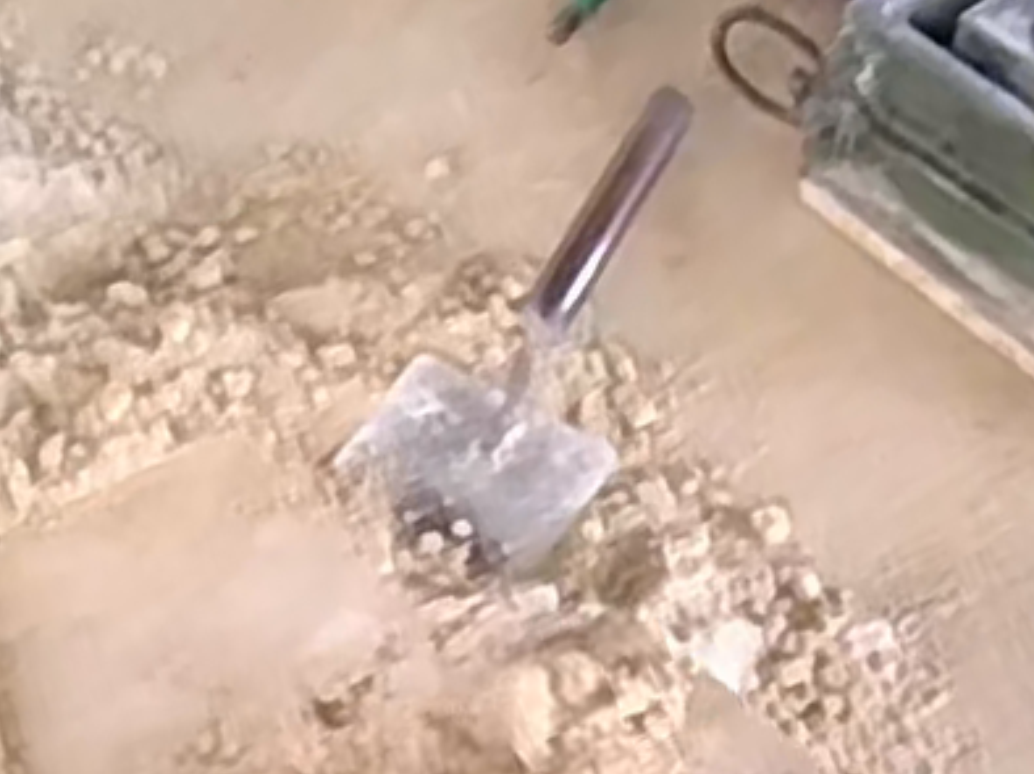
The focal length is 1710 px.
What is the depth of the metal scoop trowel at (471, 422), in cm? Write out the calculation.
Endpoints: (693, 109), (380, 493)
True size ≈ 22.7 cm
Size in the image = √((693 − 380)² + (493 − 109)²) = 495 px
Depth = focal length × true size / size in the image = 1710 × 22.7 / 495 = 78.4 cm
